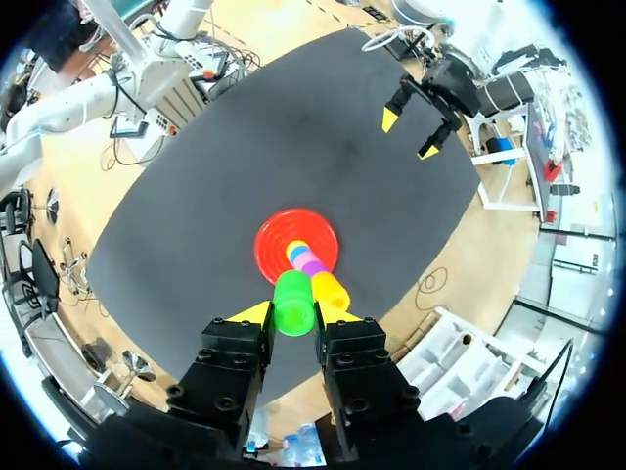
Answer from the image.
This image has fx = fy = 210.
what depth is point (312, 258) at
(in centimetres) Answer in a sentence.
From the viewpoint of this photo, point (312, 258) is 31.6 cm away.
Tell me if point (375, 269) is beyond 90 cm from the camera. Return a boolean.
false
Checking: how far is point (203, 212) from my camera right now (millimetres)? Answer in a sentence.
Relative to the camera, point (203, 212) sits at a depth of 414 mm.
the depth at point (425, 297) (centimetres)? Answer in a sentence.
Looking through the camera, point (425, 297) is about 133.6 cm away.
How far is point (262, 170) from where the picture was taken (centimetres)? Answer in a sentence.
The depth of point (262, 170) is 42.0 cm.
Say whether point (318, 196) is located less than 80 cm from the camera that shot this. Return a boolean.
true
